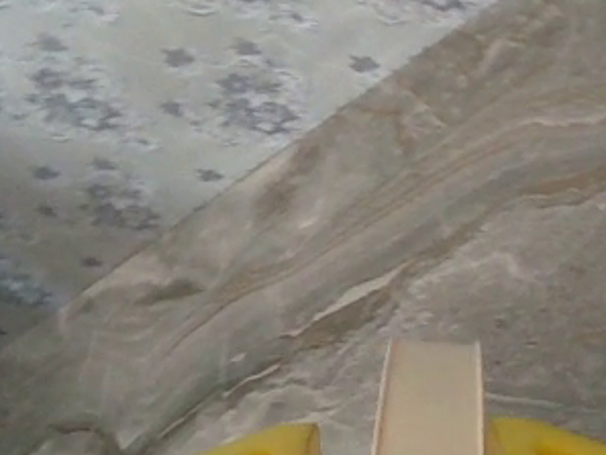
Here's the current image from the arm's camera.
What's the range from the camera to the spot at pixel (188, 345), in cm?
The camera sees the spot at pixel (188, 345) at a depth of 42 centimeters.
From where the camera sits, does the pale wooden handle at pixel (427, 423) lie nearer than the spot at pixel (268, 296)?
Yes.
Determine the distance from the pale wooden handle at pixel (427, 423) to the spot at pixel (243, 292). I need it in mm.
The pale wooden handle at pixel (427, 423) and the spot at pixel (243, 292) sit about 308 millimeters from each other.
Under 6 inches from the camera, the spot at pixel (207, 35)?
No.
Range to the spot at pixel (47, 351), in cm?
The camera is separated from the spot at pixel (47, 351) by 54 centimeters.
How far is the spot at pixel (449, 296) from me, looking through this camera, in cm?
Seen from the camera, the spot at pixel (449, 296) lies at a depth of 30 centimeters.
